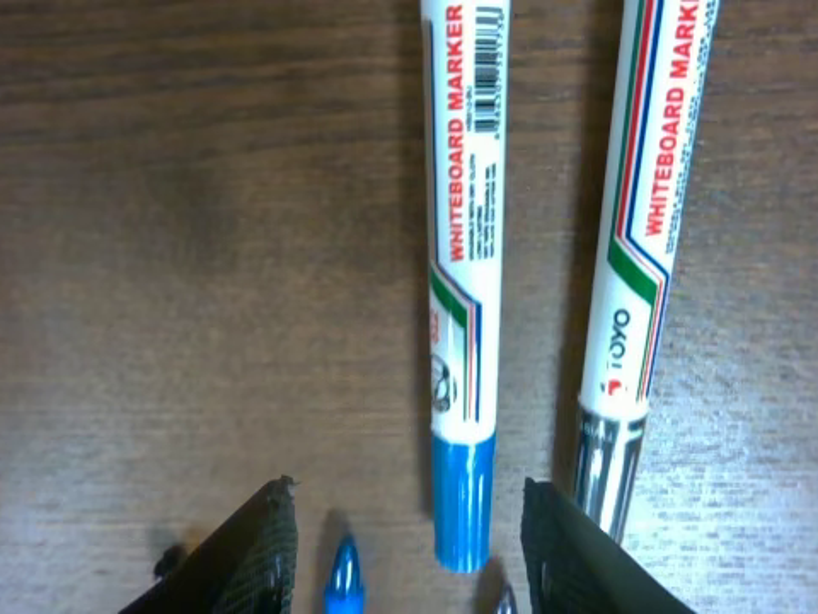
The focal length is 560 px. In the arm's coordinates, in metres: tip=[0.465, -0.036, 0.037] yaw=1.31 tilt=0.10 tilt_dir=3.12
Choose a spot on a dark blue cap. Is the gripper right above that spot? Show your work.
Dark blue cap: at (460, 461)
Going straight down, the gripper lands at: (417, 387)
Error right in the image ~ 0.010 m
Error up in the image ~ -0.011 m
Image right, in the arm's axes = (cos(yaw), sin(yaw)) = (cos(1.31), sin(1.31)) = (0.258, 0.966)
Image up, in the arm's axes = (-sin(yaw), cos(yaw)) = (-0.966, 0.258)
Move = error right * image right + error up * image up = 0.010 * (0.258, 0.966) + (-0.011) * (-0.966, 0.258) = (0.013, 0.007) m
New position = tip + move = (0.465, -0.036) + (0.013, 0.007) = (0.478, -0.029) m
Length of the move = sqrt(0.013**2 + 0.007**2) = 0.015 m
Lined up (within 0.02 m)? 0.015 < 0.02, so yes
